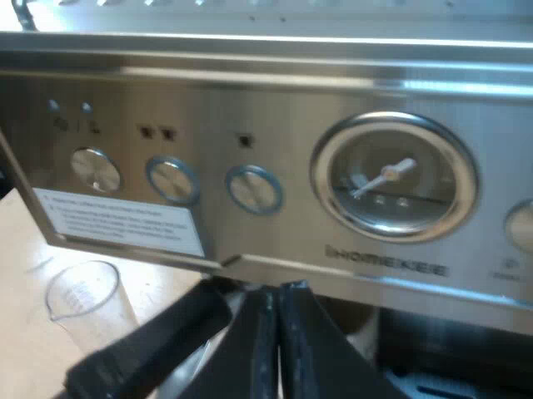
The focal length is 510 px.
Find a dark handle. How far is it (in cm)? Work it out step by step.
Pixel: (150, 345)
Edge pixels: (135, 329), (166, 377)
Span in the image = sqrt((166 - 135)**2 + (377 - 329)**2) = 57 px
Actual span ~ 2.5 cm
Distance from the camera = focal length * actual span / span in the image = 510 * 2.5 / 57 = 22.4 cm
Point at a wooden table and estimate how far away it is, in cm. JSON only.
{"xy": [25, 249], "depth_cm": 56.9}
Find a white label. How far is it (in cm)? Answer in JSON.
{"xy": [121, 220], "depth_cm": 20.5}
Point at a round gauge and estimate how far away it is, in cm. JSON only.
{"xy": [391, 179], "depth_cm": 15.5}
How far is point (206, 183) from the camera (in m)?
0.178
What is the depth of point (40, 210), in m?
0.217
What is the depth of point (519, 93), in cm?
12.8
